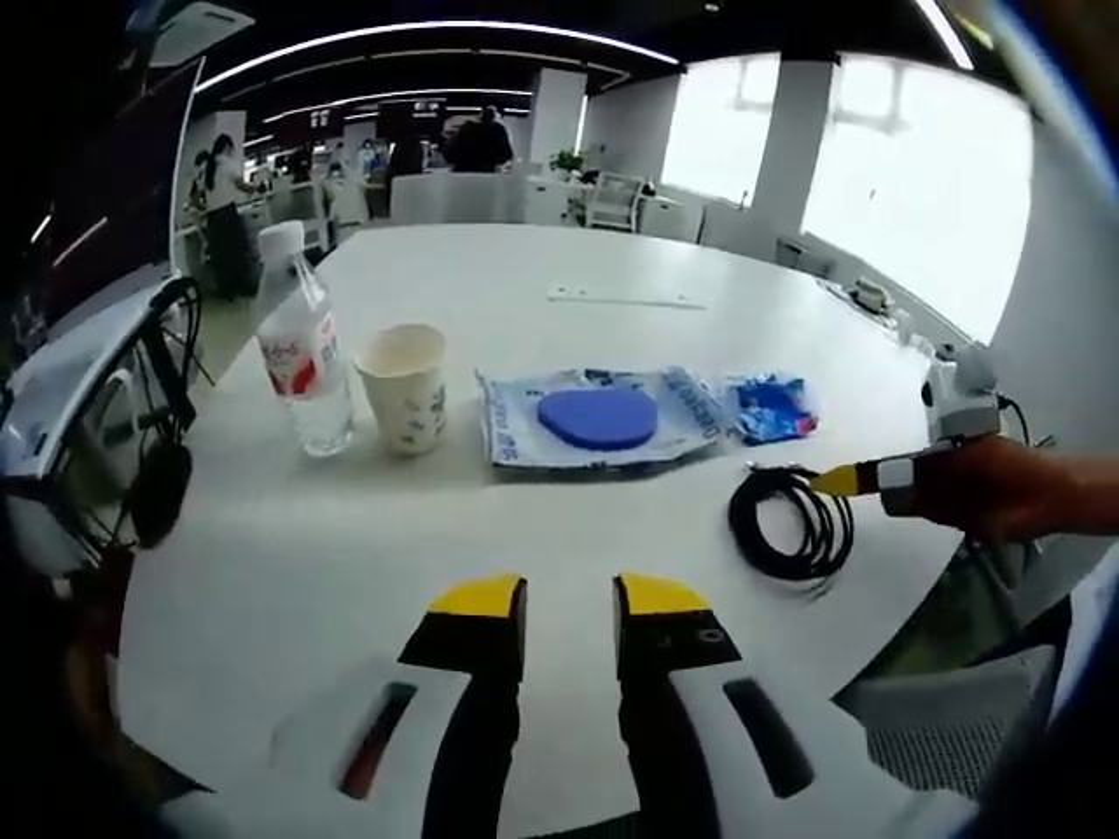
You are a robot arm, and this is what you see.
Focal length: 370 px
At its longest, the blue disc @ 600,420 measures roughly 4.0 in.
